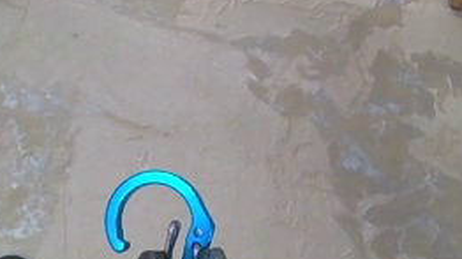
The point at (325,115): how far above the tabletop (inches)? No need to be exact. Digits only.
0
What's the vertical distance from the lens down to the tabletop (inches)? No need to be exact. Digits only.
12
